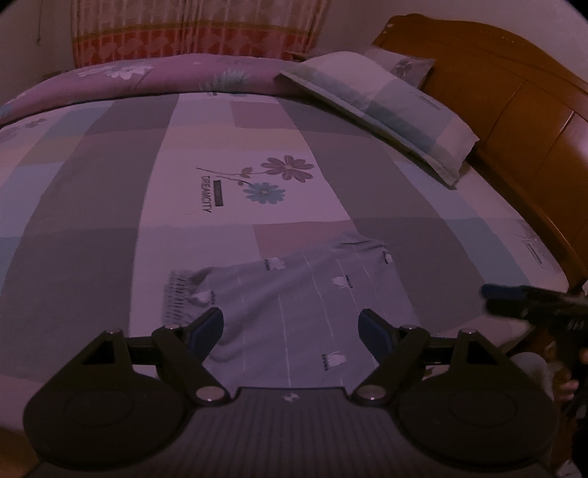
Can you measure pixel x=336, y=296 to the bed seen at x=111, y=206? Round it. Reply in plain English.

The vector from pixel x=336, y=296 to the bed seen at x=111, y=206 has a length of 38 cm.

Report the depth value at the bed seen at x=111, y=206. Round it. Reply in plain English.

The z-distance from the camera to the bed seen at x=111, y=206 is 37 cm.

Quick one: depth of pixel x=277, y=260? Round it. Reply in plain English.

The distance between the lens and pixel x=277, y=260 is 37 cm.

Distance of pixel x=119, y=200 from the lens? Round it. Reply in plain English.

Relative to the camera, pixel x=119, y=200 sits at a depth of 39 cm.

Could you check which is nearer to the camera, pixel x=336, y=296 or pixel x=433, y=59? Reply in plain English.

When pixel x=336, y=296 and pixel x=433, y=59 are compared by distance to the camera, the closer is pixel x=336, y=296.

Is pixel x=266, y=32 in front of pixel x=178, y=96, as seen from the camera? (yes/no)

No.

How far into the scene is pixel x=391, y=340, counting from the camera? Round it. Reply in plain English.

The estimated depth of pixel x=391, y=340 from the camera is 10 cm.

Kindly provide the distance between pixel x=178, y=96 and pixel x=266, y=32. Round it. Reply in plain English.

Going straight from pixel x=178, y=96 to pixel x=266, y=32 covers 179 cm.

